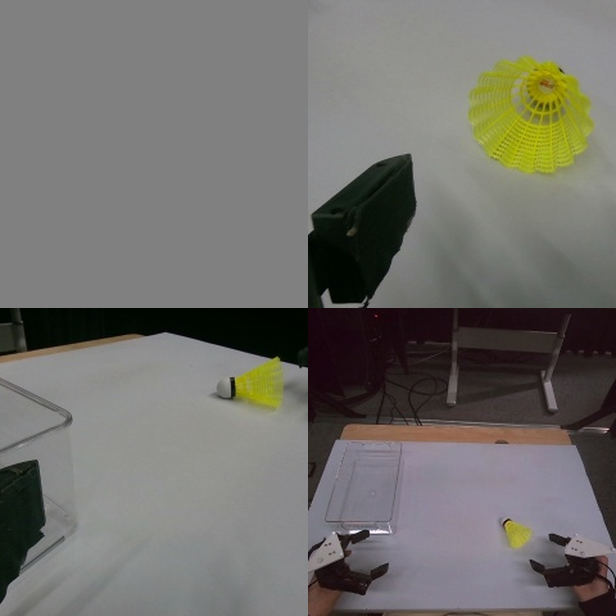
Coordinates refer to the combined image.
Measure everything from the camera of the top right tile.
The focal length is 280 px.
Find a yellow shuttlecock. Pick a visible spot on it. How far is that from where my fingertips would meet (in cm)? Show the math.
Where the fingertips would meet: at (524, 169), depth: about 11.2 cm
Yellow shuttlecock: at (530, 116), depth: about 18.1 cm
Ahead = object depth - fingertip depth = 18.1 - 11.2 = 6.9 cm
Right of the fingertips: about 0.9 cm
Down from the fingertips: about -3.1 cm
Distance = sqrt(ahead^2 + right^2 + down^2) = sqrt(6.9^2 + 0.9^2 + (-3.1)^2) = 7.6 cm
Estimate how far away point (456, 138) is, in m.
0.180
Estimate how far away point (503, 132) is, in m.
0.170
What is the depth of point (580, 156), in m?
0.169
